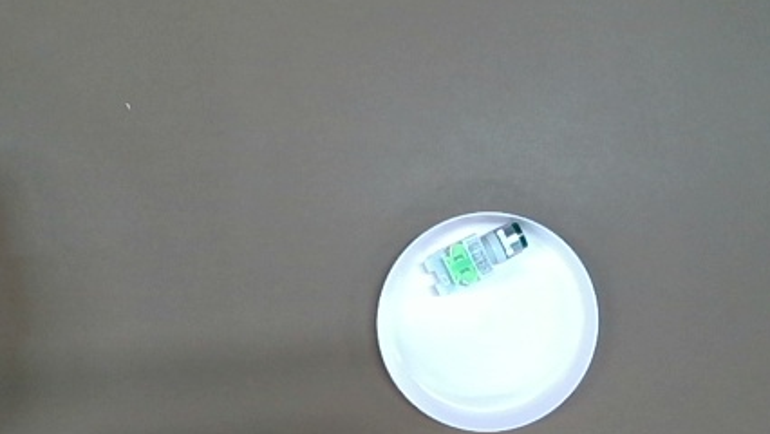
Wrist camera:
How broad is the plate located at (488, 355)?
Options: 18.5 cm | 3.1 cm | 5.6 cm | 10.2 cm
18.5 cm
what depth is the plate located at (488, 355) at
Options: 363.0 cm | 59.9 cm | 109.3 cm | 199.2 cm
59.9 cm
